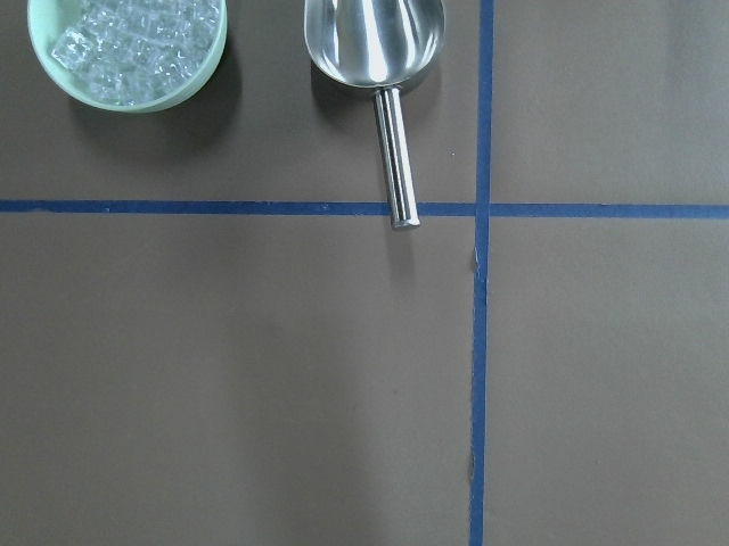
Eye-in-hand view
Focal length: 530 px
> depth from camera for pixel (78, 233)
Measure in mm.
409mm.
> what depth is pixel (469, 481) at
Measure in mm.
About 394mm.
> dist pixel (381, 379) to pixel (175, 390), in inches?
I'd say 6.2in.
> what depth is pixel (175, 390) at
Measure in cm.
Estimated at 40.6cm.
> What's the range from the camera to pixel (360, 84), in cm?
Approximately 37.1cm.
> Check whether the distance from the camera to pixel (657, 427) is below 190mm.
No
